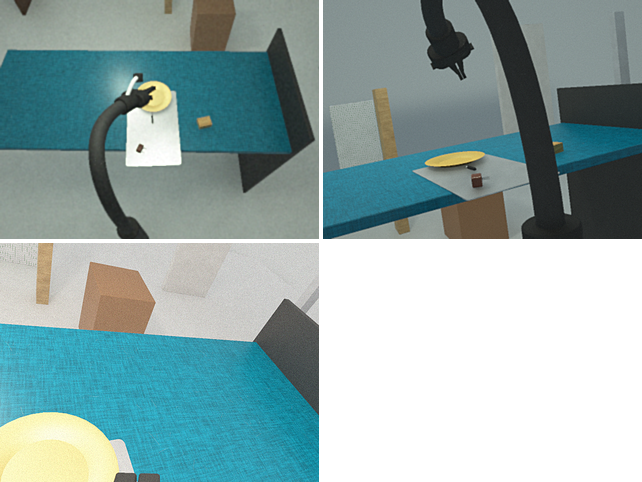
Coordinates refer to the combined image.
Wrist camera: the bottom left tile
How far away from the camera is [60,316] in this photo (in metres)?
1.905

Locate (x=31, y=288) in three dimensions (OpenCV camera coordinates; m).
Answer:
(-1.010, -0.589, 2.042)

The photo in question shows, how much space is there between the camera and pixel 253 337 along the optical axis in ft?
9.094

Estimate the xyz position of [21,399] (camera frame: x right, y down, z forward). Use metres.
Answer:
(-0.221, 0.060, 0.415)

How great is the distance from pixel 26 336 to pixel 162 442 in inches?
13.38

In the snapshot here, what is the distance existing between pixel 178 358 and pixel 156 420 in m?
0.208

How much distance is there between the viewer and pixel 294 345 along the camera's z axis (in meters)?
0.736

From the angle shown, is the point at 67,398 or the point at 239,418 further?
the point at 239,418

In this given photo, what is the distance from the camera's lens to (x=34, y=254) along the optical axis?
2223 mm

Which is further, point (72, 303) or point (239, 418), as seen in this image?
point (72, 303)

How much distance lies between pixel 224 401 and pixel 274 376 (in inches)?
9.51

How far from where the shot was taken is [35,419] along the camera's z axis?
1.252 feet

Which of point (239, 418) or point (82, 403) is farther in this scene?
point (239, 418)

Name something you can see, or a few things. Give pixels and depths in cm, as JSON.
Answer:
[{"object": "plate", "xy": [55, 451], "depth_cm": 36.8}]

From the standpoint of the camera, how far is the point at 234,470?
1.496 feet

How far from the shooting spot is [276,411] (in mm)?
622

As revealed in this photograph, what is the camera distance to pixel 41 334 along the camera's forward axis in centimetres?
53.9

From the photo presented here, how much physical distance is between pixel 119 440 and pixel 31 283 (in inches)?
81.32
